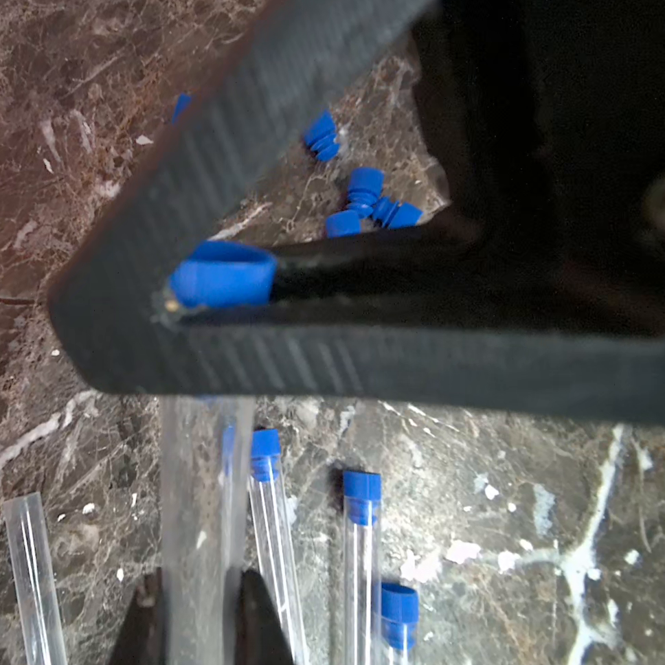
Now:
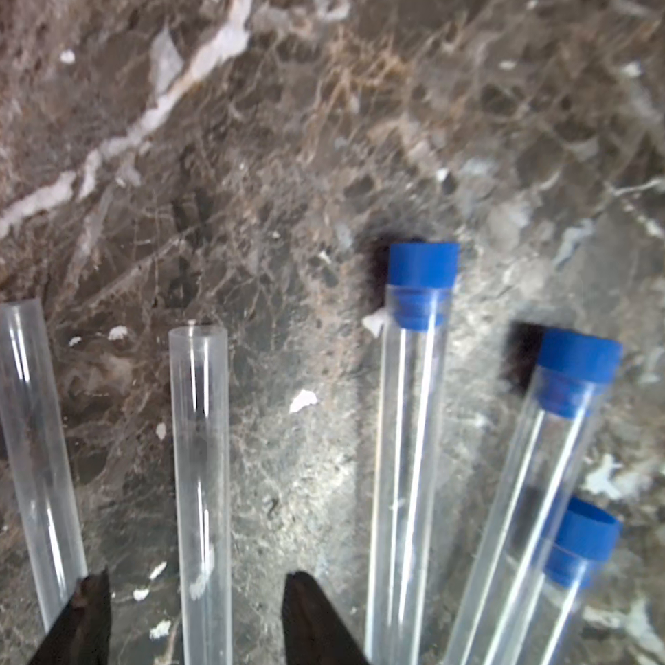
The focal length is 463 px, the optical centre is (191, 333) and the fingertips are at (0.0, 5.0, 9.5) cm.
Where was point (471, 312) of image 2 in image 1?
[300, 466]
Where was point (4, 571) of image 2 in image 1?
out of view
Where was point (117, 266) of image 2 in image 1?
[86, 465]
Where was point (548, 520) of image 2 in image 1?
[373, 599]
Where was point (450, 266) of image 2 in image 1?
[274, 441]
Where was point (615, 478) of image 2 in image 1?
[418, 566]
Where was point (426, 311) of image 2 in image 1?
[266, 469]
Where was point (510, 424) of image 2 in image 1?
[340, 537]
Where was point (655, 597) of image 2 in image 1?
[476, 656]
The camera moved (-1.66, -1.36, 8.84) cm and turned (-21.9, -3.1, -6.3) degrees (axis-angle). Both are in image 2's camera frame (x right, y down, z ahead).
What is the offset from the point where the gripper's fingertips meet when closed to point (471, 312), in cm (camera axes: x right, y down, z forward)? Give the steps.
Match in image 1: (300, 466)
Lens distortion: small
Corrected for the turn = (300, 466) rotated by (21.9, 3.1, 6.3) degrees = (317, 298)
Shift in x = 317 - 471 = -154 px
Pixels from centre = 317 - 191 = 126 px
Depth = (focal length × move right - pixels from centre × move ahead) / shift = (463 × (-1.66) - 126 × 8.84) / (-154) = (-768.58 - 1113.84) / (-154) = -1882.42 / (-154) = 12.2 cm
Right of the camera = (x - centre x) × depth / focal length = (471 - 191) × 12.2 / 463 = 7.4 cm
Down from the camera = (y - centre y) × depth / focal length = (312 - 333) × 12.2 / 463 = -0.6 cm
From the fingertips = (right, down, depth) - fingertips = (7.4, -0.6, 12.2) - (0.0, 5.0, 9.5) = (7.4, -5.6, 2.7) cm
Would the fingertips close on that exact spot? no
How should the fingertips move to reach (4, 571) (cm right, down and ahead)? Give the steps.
Match in image 1: out of view, so can't triangulate
Depth by eye ≈ 14.1 cm
Right of the camera ≈ -5.7 cm
Down from the camera ≈ 6.8 cm
From the fingertips = (right, down, depth) - fingertips = (-5.7, 6.8, 14.1) - (0.0, 5.0, 9.5) = (-5.7, 1.8, 4.6) cm
Would the fingertips close on that exact spot? no
